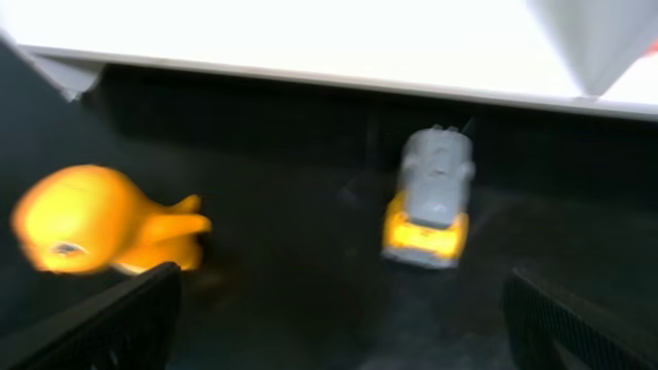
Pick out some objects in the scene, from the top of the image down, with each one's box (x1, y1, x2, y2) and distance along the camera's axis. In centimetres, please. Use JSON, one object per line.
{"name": "white shelf", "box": [0, 0, 658, 114], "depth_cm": 27.3}
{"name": "yellow gray toy car", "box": [383, 126, 474, 269], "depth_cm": 24.8}
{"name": "orange toy whale", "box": [12, 165, 211, 273], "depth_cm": 19.9}

